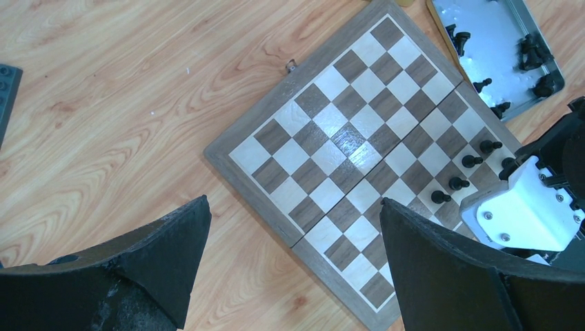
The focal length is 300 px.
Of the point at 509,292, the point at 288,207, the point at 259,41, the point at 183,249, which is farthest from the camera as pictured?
the point at 259,41

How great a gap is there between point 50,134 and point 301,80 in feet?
0.946

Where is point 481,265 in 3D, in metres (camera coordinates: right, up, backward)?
(0.044, -0.023, -0.071)

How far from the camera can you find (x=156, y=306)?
92 mm

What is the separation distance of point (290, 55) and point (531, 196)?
0.923 ft

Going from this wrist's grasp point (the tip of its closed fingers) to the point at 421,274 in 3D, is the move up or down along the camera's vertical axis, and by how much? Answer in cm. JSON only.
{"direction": "down", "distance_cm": 1.9}

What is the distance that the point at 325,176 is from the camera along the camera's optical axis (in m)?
0.335

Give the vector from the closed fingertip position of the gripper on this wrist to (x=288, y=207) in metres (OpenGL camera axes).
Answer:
(-0.009, -0.025, -0.180)

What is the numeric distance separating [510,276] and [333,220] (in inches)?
10.84

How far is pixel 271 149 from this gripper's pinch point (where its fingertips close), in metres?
0.188

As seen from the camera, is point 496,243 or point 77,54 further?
point 77,54

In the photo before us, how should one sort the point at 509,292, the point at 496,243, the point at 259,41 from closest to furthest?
the point at 509,292
the point at 496,243
the point at 259,41

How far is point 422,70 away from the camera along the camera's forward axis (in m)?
0.353

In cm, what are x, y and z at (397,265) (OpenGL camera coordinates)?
(4.2, -4.1, -12.5)

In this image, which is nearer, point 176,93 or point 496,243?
point 496,243

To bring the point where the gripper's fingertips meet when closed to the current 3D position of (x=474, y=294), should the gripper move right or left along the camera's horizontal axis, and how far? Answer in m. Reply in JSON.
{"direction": "right", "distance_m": 0.044}

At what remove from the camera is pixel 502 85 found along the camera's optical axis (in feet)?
1.278

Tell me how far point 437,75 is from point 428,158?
0.328 ft

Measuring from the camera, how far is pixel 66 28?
1.109ft

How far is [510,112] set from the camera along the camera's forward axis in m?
0.385

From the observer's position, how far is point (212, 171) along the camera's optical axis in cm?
34.7

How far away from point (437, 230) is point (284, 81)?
27.2 centimetres

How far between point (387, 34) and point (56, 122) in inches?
15.44

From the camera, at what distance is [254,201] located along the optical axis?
326mm

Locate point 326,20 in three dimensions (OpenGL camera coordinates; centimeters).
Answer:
(3.6, 18.5, -37.0)

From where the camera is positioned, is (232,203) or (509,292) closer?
(509,292)

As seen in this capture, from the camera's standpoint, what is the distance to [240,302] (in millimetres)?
344
